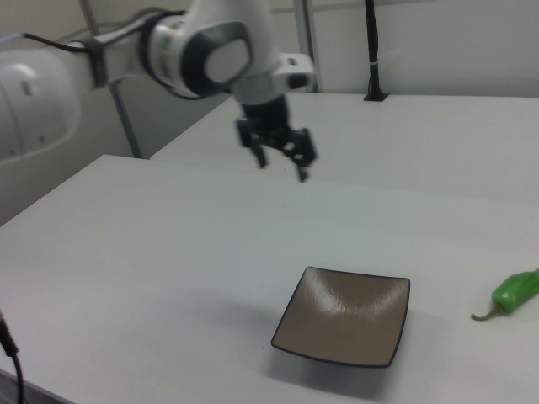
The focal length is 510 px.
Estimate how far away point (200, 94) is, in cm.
67.8
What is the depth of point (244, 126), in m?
0.88
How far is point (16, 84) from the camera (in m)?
0.51
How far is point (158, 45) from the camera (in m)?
0.67
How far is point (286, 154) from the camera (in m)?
0.83
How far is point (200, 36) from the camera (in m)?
0.64
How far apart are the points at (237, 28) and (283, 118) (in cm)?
17.6
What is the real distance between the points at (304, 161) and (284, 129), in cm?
6.1
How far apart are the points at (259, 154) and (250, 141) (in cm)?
2.8
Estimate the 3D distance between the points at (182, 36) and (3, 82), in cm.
22.8
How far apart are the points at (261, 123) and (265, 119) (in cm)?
0.9
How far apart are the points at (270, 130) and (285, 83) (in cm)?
8.0
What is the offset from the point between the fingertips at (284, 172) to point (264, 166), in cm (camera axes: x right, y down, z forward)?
-3.6, -1.2, 2.3
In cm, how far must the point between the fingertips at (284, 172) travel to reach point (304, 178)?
5.3
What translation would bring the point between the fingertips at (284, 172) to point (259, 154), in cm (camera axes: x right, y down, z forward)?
-4.3, -3.2, 0.4
